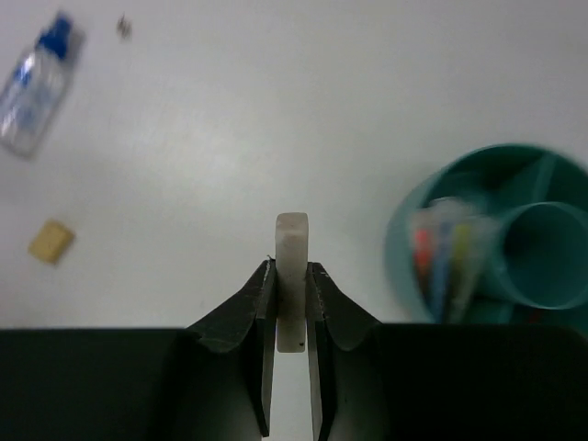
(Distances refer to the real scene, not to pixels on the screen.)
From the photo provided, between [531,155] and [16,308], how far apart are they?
0.42m

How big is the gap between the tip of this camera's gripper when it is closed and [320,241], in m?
0.17

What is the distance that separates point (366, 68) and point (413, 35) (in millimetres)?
55

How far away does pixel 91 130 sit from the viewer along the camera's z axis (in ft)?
1.05

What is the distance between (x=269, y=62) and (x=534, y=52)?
0.795 feet

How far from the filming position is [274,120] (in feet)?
1.06

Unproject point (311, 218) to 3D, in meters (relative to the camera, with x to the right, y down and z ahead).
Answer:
(0.018, -0.001, 0.315)

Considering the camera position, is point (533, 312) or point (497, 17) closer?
point (533, 312)

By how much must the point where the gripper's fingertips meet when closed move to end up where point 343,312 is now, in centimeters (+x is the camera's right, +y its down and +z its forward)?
(1.3, 0.2, -6.0)

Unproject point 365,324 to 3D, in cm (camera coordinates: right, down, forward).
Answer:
(1.7, 2.4, 8.2)

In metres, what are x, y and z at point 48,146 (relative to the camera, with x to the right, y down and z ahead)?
(-0.216, -0.065, 0.319)

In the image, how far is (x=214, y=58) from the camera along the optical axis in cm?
32.6

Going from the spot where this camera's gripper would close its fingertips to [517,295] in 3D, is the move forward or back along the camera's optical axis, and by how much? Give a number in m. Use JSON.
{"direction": "forward", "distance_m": 0.060}

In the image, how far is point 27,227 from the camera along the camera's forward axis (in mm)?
313

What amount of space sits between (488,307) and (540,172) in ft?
0.32

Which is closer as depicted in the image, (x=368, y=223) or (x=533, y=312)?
(x=533, y=312)

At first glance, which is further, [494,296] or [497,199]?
[497,199]

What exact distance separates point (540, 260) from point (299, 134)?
0.21m

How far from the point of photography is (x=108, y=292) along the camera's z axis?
0.31m

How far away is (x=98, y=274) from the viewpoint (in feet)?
1.02

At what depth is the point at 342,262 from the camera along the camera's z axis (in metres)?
0.31

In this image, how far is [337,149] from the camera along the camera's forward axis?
1.050 ft

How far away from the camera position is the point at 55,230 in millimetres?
306

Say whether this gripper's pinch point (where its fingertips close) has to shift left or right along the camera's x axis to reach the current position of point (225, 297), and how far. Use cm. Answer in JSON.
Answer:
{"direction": "left", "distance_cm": 5.6}

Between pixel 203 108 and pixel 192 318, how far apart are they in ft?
0.60

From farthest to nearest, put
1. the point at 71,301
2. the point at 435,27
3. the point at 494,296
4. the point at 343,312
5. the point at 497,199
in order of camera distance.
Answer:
the point at 435,27, the point at 71,301, the point at 497,199, the point at 494,296, the point at 343,312

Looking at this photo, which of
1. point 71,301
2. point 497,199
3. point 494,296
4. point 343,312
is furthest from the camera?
point 71,301
